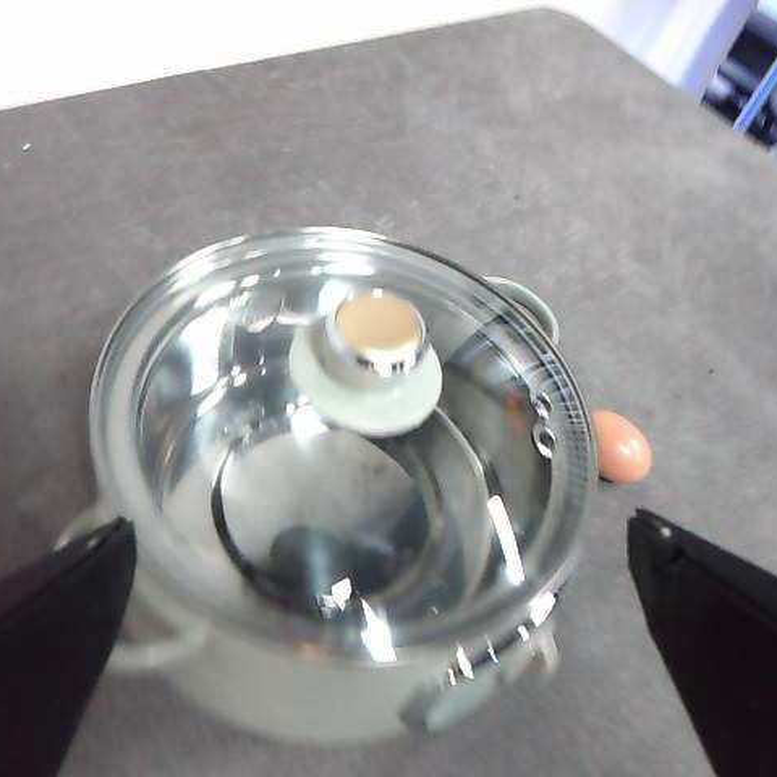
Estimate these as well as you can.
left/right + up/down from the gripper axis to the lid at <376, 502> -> left 0.4 cm, down 14.6 cm
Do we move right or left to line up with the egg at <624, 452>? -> right
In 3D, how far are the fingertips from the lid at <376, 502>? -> about 31.1 cm
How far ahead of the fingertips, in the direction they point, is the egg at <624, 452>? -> about 34.8 cm
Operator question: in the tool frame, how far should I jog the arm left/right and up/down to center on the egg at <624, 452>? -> right 16.7 cm, down 14.8 cm
